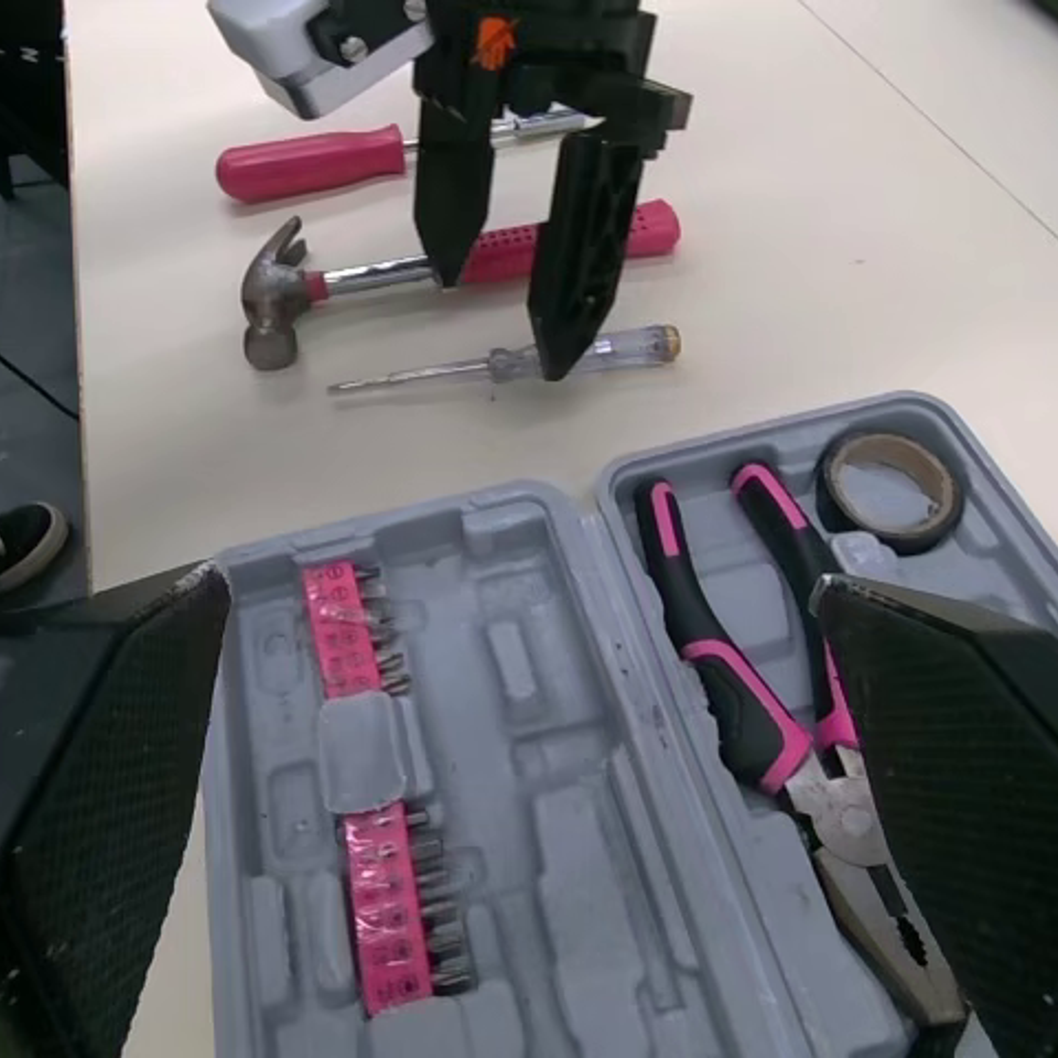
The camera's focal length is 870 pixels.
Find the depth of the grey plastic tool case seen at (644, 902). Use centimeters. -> 20.2 centimeters from the camera.
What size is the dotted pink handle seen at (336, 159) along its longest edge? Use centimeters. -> Approximately 8.2 centimeters.
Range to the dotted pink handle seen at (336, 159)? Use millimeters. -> 382 millimeters, roughly.
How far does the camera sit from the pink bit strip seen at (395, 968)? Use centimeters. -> Close to 19.5 centimeters.
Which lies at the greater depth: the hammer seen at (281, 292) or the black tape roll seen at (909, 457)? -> It's the hammer.
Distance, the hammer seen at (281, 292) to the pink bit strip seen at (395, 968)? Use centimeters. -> Roughly 24.4 centimeters in a straight line.
